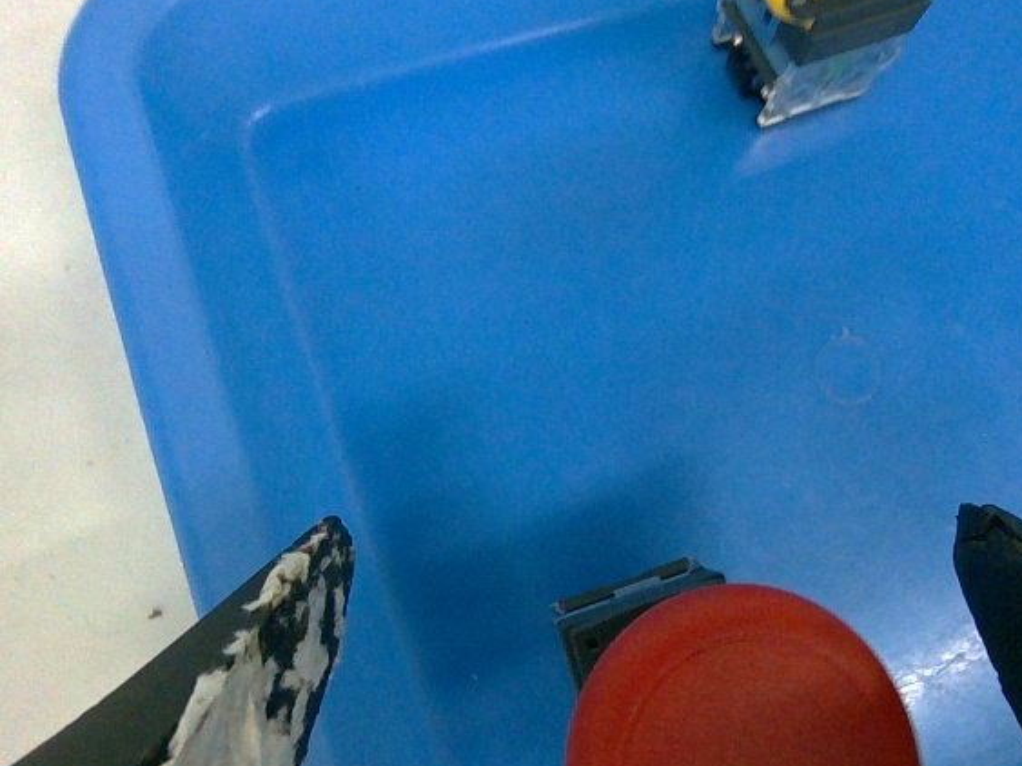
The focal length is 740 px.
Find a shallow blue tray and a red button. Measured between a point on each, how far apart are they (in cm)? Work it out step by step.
Shallow blue tray: at (164, 285), depth ≈ 12.0 cm
Red button: at (739, 701), depth ≈ 7.4 cm
Offset in the image plane ≈ 9.8 cm
Depth offset = 12.0 − 7.4 = 4.6 cm
Distance = √(offset in the image plane² + depth offset²) = √(9.8² + 4.6²) = 10.8 cm
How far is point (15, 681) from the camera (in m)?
0.13
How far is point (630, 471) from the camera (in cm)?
15.0
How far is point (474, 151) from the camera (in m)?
0.16
